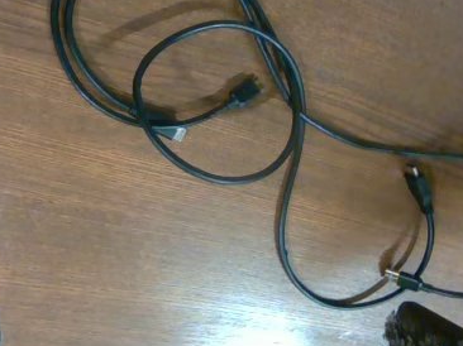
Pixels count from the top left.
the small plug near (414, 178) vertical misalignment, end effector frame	9.7 cm down
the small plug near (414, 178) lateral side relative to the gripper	right
